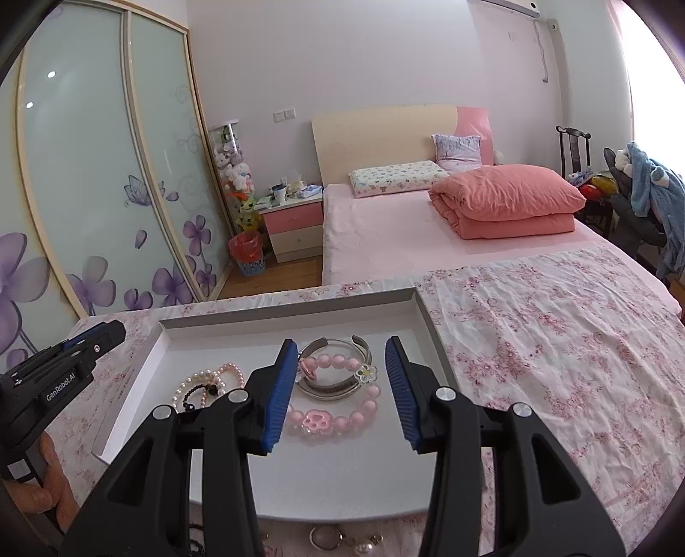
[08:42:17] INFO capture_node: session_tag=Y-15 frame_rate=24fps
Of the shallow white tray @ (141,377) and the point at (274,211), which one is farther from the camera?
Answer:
The point at (274,211)
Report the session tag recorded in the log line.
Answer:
The session tag is Y-15.
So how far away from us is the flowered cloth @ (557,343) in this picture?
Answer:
7.7 in
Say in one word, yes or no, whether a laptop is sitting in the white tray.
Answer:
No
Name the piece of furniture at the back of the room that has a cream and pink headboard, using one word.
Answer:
Bed
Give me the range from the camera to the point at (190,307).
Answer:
14.3 in
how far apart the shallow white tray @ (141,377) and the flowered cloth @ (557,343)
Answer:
17.9 in
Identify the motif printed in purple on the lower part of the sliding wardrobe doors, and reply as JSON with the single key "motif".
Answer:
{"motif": "flowers"}
